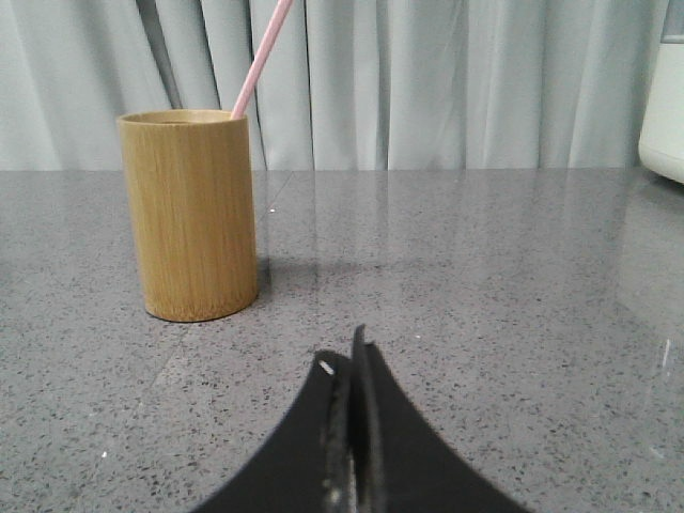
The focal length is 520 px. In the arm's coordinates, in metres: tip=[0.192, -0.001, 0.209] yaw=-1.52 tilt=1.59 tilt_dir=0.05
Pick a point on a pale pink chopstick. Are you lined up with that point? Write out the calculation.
Pale pink chopstick: at (262, 59)
Going straight down, the gripper lands: below the picture
Gap right in the picture: about -0.047 m
Gap up in the picture: about 0.250 m
Picture right, in the arm's axes = (cos(yaw), sin(yaw)) = (cos(-1.52), sin(-1.52)) = (0.051, -0.999)
Picture up, in the arm's axes = (-sin(yaw), cos(yaw)) = (0.999, 0.051)
Move = gap right * picture right + gap up * picture up = -0.047 * (0.051, -0.999) + 0.250 * (0.999, 0.051) = (0.247, 0.060) m
New position = tip + move = (0.192, -0.001) + (0.247, 0.060) = (0.439, 0.059) m
Distance to move = sqrt(0.247^2 + 0.060^2) = 0.254 m
Lined up (within 0.02 m)? 0.254 >= 0.02, so no
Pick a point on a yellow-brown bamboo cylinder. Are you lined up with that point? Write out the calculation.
Yellow-brown bamboo cylinder: at (190, 214)
Going straight down, the gripper lands: below the picture
Gap right in the picture: about -0.096 m
Gap up in the picture: about 0.213 m
Picture right, in the arm's axes = (cos(yaw), sin(yaw)) = (cos(-1.52), sin(-1.52)) = (0.051, -0.999)
Picture up, in the arm's axes = (-sin(yaw), cos(yaw)) = (0.999, 0.051)
Move = gap right * picture right + gap up * picture up = -0.096 * (0.051, -0.999) + 0.213 * (0.999, 0.051) = (0.208, 0.107) m
New position = tip + move = (0.192, -0.001) + (0.208, 0.107) = (0.400, 0.106) m
Distance to move = sqrt(0.208^2 + 0.107^2) = 0.234 m
Lined up (within 0.02 m)? 0.234 >= 0.02, so no
